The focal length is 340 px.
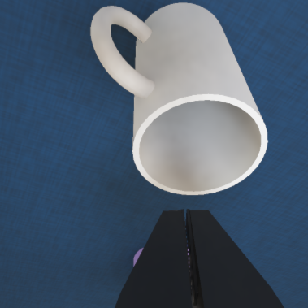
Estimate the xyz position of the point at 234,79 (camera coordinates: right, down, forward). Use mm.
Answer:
(39, -36, 162)

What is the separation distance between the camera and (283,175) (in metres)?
0.349

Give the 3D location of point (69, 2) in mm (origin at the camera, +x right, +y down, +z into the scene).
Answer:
(-57, -102, 226)

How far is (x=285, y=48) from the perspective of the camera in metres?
0.253

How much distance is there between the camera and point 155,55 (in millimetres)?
186

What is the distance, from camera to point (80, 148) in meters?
0.315

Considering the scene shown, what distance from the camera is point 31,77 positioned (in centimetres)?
26.4

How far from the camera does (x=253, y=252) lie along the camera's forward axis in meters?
0.448

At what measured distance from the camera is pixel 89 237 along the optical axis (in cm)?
41.4

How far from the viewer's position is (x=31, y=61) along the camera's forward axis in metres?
0.255

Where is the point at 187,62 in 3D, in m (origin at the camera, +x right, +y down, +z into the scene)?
(0.017, -0.046, 0.166)

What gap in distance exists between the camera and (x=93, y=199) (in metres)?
0.366
